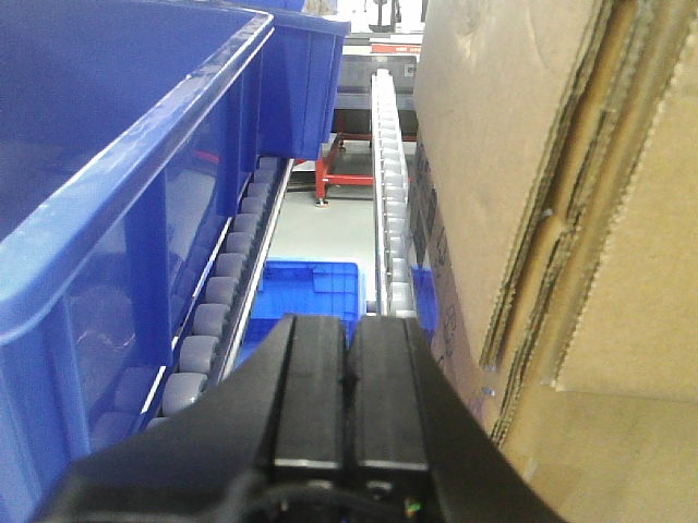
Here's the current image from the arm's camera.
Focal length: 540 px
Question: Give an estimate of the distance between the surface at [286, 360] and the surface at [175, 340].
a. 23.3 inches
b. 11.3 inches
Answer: b. 11.3 inches

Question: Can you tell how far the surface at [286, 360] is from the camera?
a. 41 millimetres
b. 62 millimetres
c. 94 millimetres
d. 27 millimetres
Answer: c. 94 millimetres

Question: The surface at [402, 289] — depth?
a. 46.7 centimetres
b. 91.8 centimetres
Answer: a. 46.7 centimetres

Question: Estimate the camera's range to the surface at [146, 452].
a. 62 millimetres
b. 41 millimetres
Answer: a. 62 millimetres

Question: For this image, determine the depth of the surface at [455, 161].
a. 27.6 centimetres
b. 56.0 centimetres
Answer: a. 27.6 centimetres

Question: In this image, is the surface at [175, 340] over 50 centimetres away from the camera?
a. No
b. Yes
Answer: a. No

